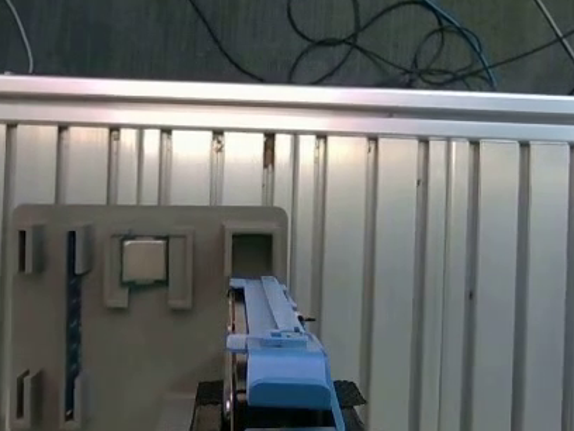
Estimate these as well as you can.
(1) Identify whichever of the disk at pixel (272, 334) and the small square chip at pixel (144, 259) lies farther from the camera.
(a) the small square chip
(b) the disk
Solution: (a)
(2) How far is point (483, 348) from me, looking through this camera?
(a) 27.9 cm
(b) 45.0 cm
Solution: (b)
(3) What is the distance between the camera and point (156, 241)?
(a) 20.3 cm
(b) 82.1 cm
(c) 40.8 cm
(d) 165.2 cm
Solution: (c)
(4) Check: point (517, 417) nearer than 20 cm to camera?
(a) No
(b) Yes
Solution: (a)
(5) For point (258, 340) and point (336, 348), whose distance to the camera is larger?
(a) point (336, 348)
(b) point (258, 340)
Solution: (a)
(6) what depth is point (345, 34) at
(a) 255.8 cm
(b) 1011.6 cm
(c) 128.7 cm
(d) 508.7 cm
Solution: (c)
